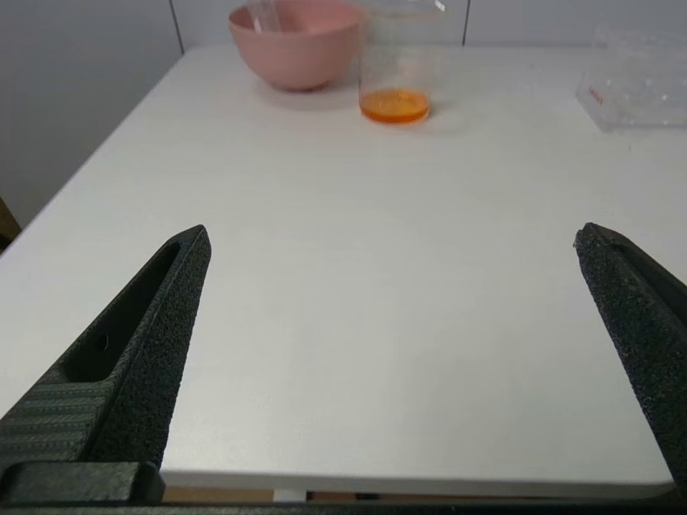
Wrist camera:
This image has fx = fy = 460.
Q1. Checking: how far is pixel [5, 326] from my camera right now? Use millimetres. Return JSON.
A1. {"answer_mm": 287}

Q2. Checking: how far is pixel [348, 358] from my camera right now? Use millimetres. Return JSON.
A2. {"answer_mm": 259}

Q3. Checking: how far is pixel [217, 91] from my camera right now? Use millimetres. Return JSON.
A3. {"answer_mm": 530}

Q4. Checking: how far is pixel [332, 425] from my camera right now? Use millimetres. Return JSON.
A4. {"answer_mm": 229}

